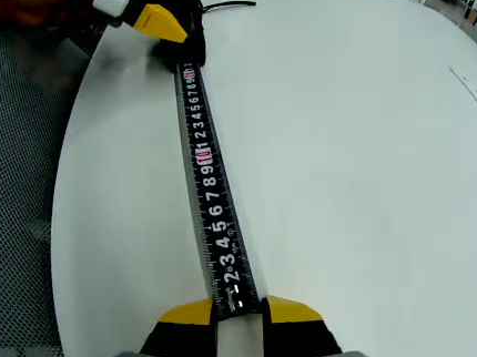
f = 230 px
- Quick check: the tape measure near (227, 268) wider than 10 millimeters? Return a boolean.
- true
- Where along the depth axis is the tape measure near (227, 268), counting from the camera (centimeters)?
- about 12.2 centimeters
